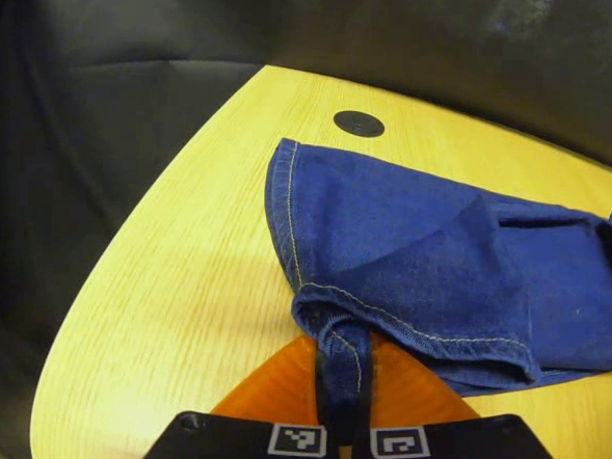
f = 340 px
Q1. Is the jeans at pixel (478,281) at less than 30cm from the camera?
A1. yes

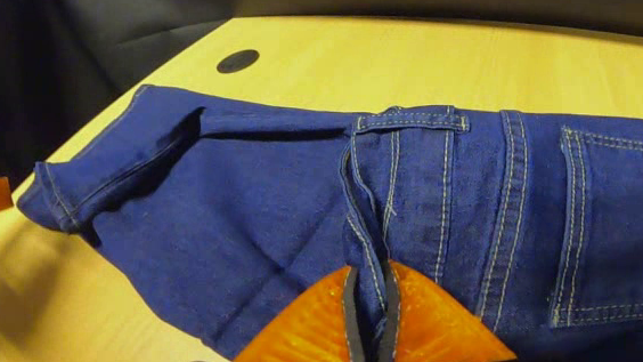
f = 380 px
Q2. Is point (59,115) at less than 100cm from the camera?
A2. yes

